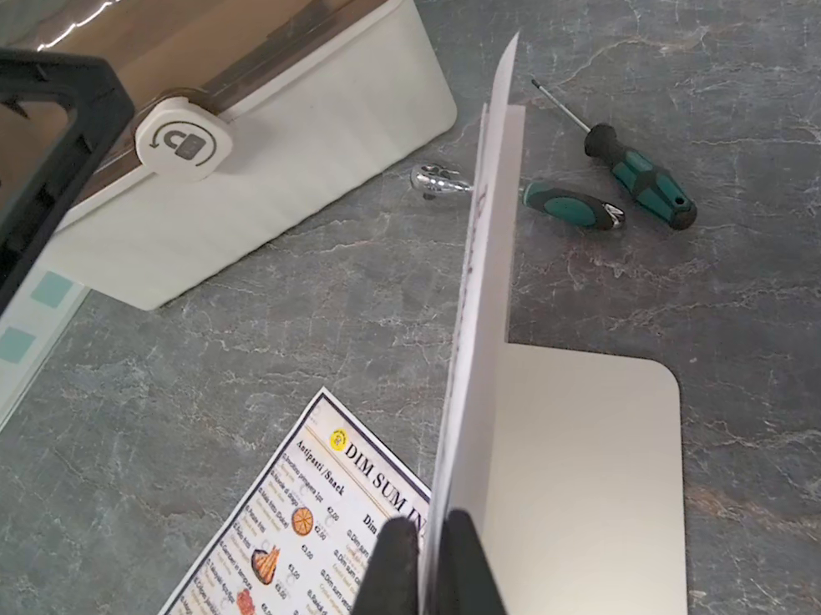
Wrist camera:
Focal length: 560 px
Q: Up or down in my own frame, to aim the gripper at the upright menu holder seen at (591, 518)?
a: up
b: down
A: b: down
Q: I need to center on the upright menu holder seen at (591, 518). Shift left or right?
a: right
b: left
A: a: right
